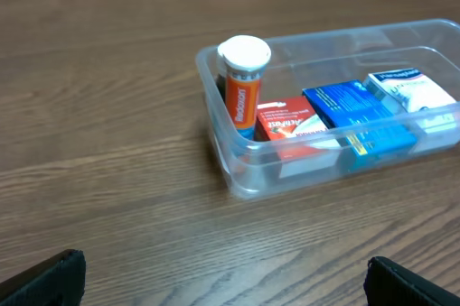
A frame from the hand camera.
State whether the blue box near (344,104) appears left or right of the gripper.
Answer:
Right
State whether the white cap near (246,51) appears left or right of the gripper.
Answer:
Right
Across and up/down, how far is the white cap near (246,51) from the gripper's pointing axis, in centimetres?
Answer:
1.6cm right and 5.2cm up
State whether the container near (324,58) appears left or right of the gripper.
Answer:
Right
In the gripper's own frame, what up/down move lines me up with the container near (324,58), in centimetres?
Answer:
3.3cm up
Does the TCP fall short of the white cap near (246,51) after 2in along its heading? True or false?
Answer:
True
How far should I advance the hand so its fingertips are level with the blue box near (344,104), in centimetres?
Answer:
About 26.6cm
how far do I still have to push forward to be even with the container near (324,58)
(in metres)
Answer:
About 0.280m
